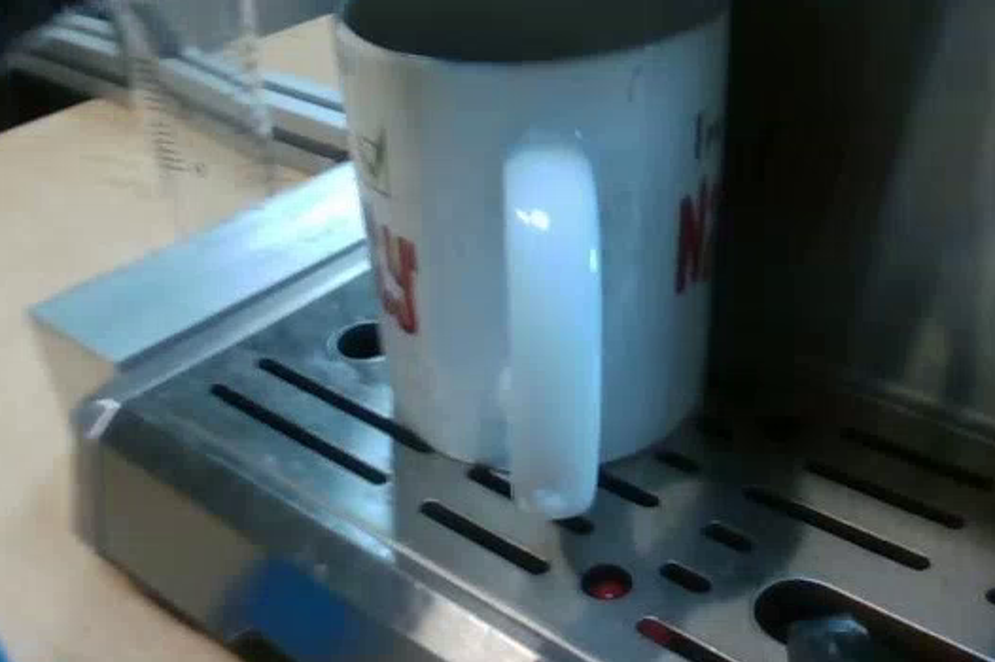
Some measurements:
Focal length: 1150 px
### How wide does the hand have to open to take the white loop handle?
1.6 cm

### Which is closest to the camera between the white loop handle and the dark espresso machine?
the white loop handle

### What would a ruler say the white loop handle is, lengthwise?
6.9 cm

